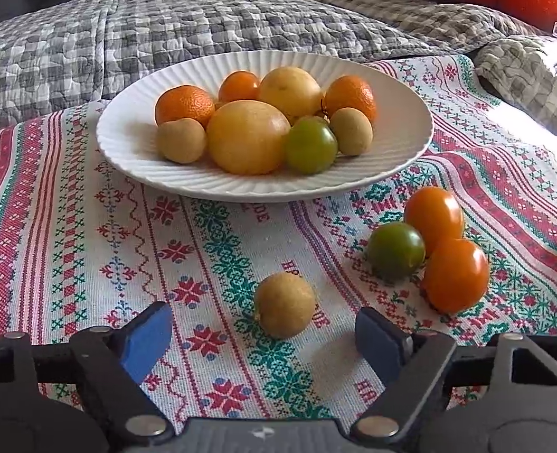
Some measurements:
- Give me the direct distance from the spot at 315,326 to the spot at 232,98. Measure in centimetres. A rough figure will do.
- 17 cm
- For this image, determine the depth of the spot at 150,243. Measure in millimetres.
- 198 mm
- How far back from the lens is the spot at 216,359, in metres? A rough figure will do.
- 0.15 m
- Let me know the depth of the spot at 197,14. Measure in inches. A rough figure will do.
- 15 in
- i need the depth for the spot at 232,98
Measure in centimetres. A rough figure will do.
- 26 cm
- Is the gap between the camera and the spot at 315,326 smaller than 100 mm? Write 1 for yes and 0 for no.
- 0
